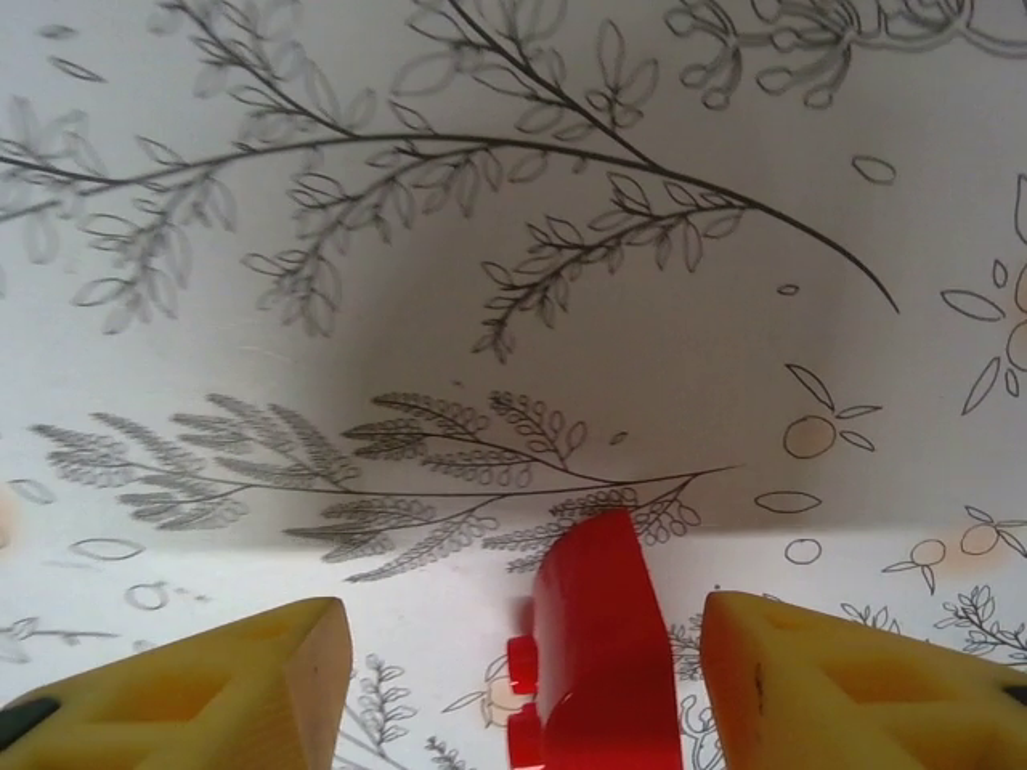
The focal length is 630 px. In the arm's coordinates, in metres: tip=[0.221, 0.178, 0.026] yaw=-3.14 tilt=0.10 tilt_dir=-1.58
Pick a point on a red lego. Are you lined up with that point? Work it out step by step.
Red lego: pixel (594, 661)
Going straight down, the gripper lands at: (524, 558)
Gap right in the image ≈ 0.010 m
Gap up in the image ≈ -0.001 m
Image right, in the arm's axes = (cos(yaw), sin(yaw)) = (cos(-3.14), sin(-3.14)) = (-1.000, -0.002)
Image up, in the arm's axes = (-sin(yaw), cos(yaw)) = (0.002, -1.000)
Move = gap right * image right + gap up * image up = 0.010 * (-1.000, -0.002) + (-0.001) * (0.002, -1.000) = (-0.010, 0.001) m
Target = tip + move = (0.221, 0.178) + (-0.010, 0.001) = (0.211, 0.179) m
Distance to move = sqrt((-0.010)^2 + 0.001^2) = 0.010 m
Lined up (within 0.02 m)? 0.010 < 0.02, so yes
